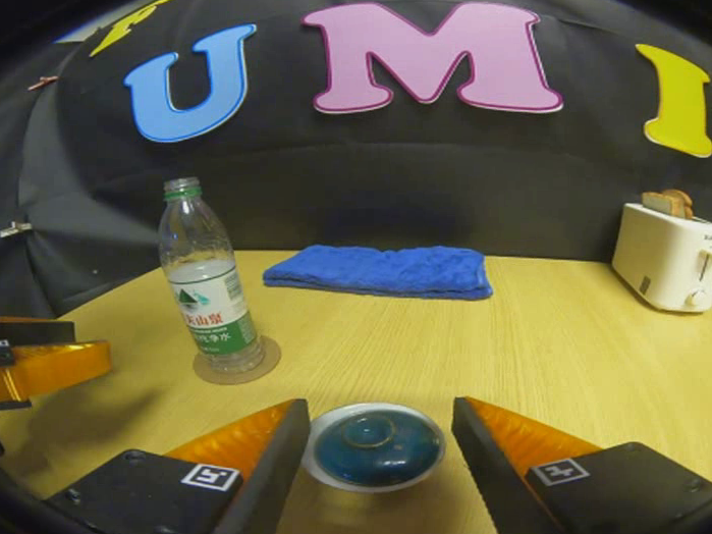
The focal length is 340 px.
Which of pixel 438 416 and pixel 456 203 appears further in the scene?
pixel 456 203

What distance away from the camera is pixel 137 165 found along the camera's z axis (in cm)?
60.8

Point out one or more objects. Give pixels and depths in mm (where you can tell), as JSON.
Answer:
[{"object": "teacup", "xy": [374, 446], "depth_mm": 144}, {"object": "bottle", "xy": [209, 291], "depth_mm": 255}, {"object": "white toaster", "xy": [671, 255]}]

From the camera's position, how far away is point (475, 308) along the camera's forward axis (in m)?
0.414

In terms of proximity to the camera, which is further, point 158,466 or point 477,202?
point 477,202

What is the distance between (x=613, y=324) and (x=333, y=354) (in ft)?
1.184

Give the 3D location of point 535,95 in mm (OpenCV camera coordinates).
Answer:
(267, -309, 379)

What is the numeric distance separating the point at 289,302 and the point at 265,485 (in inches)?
16.07

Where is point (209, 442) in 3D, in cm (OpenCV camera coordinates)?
(-5.6, 7.2, 9.5)

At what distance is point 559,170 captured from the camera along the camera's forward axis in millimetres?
442

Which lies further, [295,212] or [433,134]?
[295,212]

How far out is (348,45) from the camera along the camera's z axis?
408mm

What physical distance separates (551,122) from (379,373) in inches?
19.15

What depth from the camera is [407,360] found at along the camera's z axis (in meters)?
0.316

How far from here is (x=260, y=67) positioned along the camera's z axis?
45.4cm

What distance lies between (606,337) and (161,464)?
1.406 ft

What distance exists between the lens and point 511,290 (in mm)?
446

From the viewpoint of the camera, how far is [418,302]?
1.468 ft
